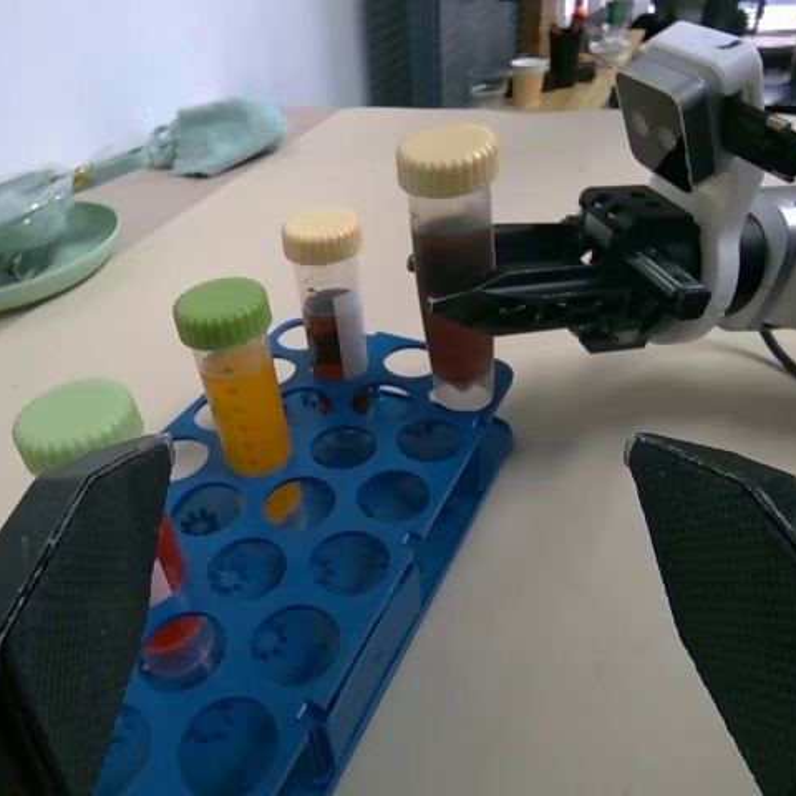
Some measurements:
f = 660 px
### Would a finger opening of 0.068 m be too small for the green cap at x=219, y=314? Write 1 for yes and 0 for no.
0

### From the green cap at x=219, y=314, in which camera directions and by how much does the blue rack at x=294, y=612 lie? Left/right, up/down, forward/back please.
Right: 0.026 m, down: 0.098 m, back: 0.011 m

